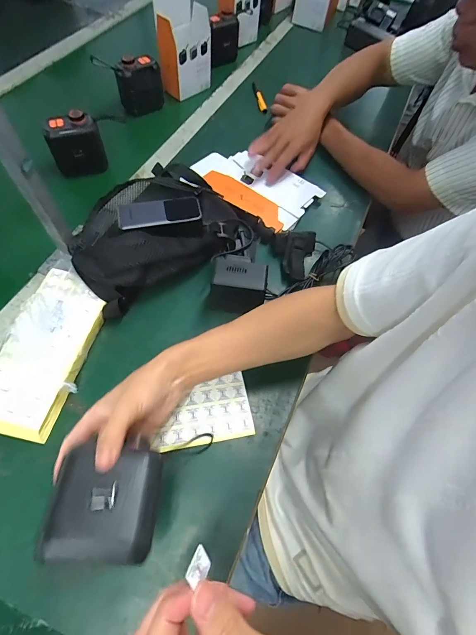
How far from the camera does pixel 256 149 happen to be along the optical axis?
0.625m

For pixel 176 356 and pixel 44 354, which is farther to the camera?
pixel 44 354

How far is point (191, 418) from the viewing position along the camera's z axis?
417 millimetres

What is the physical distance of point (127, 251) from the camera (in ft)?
1.510

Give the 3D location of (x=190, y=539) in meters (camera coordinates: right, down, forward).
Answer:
(-0.052, 0.242, 0.362)

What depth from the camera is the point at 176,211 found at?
52.8cm

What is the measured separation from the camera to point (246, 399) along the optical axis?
440 mm

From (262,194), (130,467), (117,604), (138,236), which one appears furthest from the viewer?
(262,194)

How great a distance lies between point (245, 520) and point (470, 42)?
27.08 inches

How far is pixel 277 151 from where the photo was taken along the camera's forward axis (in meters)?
0.607

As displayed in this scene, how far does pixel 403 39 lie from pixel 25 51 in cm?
110.8

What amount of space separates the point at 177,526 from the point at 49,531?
15.5 cm

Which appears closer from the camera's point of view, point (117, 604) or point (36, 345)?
point (117, 604)

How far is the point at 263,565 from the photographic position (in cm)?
50.9

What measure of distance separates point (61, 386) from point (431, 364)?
0.398 metres

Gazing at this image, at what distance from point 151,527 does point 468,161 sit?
640 mm

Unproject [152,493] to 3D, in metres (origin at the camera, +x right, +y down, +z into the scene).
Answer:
(-0.076, 0.156, 0.294)

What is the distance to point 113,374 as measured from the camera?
0.458m

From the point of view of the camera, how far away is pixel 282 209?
59.8 centimetres

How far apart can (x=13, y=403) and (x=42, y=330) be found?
0.093 meters

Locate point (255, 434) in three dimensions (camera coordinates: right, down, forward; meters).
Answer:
(0.022, 0.148, 0.421)

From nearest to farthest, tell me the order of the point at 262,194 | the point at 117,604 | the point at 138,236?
1. the point at 117,604
2. the point at 138,236
3. the point at 262,194

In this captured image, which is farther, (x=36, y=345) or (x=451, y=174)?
(x=451, y=174)
